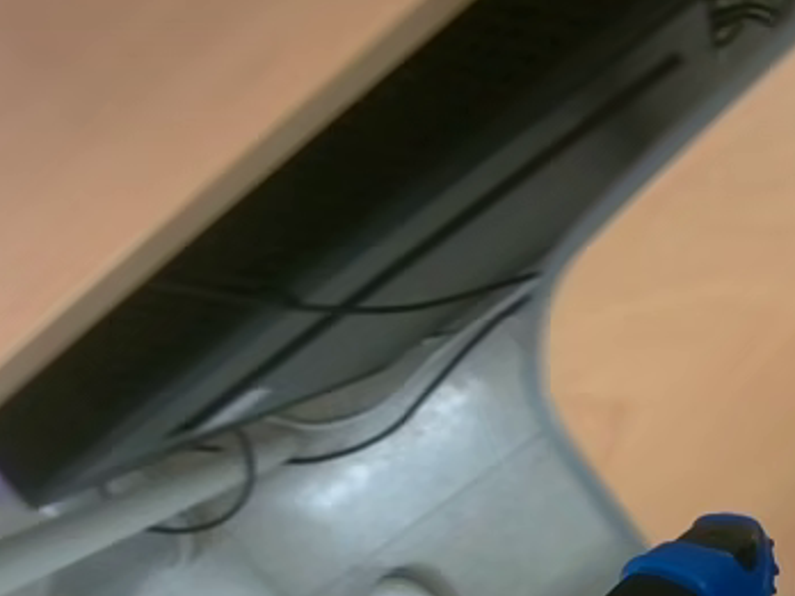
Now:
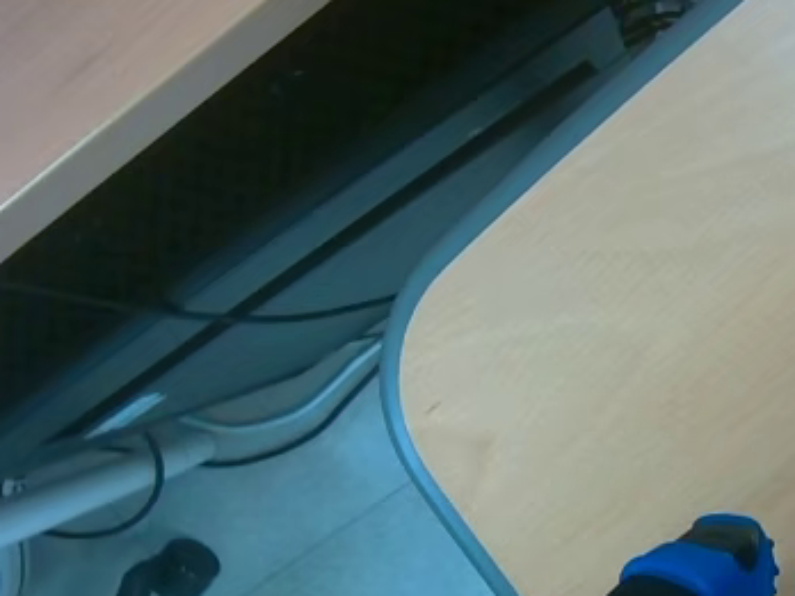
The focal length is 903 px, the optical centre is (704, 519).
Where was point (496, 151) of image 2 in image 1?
[586, 144]
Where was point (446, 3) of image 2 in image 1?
[552, 1]
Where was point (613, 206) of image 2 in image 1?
[744, 181]
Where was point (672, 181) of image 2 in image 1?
out of view
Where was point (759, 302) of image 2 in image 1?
out of view
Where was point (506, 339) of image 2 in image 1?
[642, 310]
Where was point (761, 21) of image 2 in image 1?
out of view
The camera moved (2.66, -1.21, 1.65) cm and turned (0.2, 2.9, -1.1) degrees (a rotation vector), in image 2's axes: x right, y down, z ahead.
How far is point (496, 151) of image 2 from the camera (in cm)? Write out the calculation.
Same point in image 1: (586, 144)
Lens distortion: small
With the camera's turn undone = (586, 144) rotated by (-0.2, -2.9, 1.1) degrees = (547, 142)
Shift in x = 547 - 496 = 51 px
Pixels from centre = 547 - 704 = -157 px
Depth = (focal length · move right - pixels from centre · move ahead) / shift = (903 · 2.66 - (-157) · 1.65) / 51 = (2401.98 - (-259.05)) / 51 = 2661.03 / 51 = 52.2 cm
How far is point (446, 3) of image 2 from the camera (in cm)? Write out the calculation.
Same point in image 1: (552, 1)
Lens distortion: too large to triangulate
Depth by eye ≈ 38.1 cm
